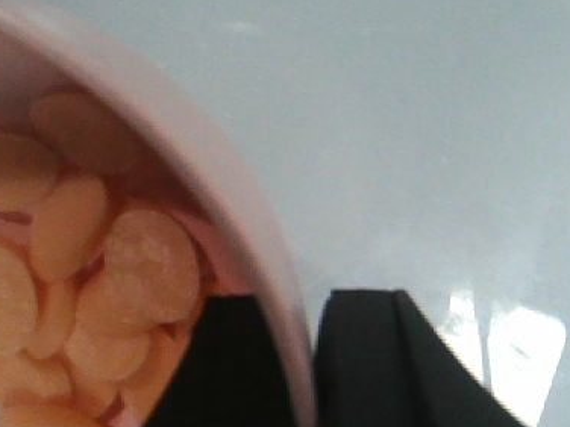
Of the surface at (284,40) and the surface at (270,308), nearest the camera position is the surface at (270,308).
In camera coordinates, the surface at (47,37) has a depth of 19.5 cm.
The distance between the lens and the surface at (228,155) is 21.0 cm.
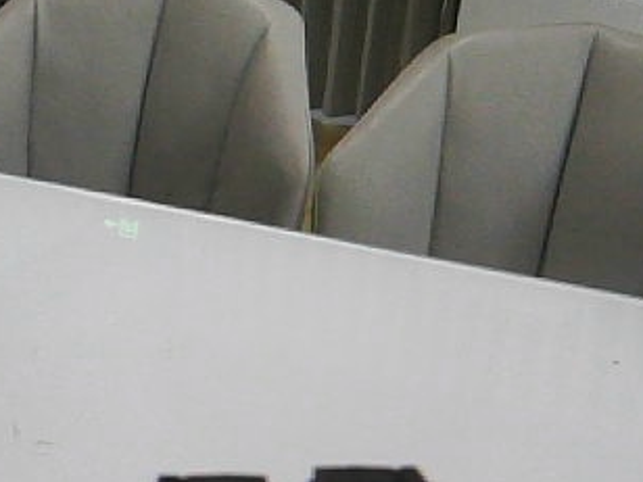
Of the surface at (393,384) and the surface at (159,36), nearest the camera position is the surface at (393,384).
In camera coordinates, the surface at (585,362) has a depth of 71.7 cm.
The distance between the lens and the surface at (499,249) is 110.8 cm.
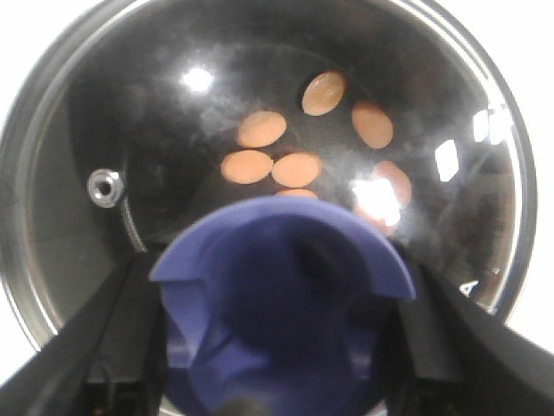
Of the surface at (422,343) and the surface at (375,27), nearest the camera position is the surface at (422,343).
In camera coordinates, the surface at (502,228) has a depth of 15.6 cm.
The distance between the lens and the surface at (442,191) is 18.8 cm.
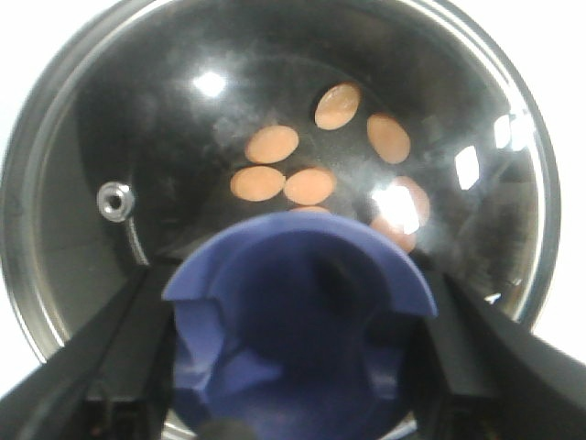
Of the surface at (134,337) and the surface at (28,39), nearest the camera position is the surface at (134,337).
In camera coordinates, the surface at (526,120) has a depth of 14.5 cm.
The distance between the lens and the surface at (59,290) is 14.6 cm.
